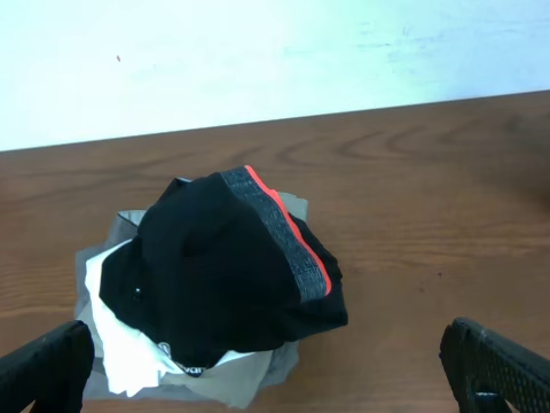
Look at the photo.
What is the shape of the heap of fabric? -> It is an irregular, rumpled mound.
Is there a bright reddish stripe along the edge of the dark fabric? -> Yes, there is.
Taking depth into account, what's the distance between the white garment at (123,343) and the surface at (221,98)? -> 46.5 cm
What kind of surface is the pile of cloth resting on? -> It is resting on a brown surface with a wood grain.
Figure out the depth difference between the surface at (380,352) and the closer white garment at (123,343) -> 8.5 cm
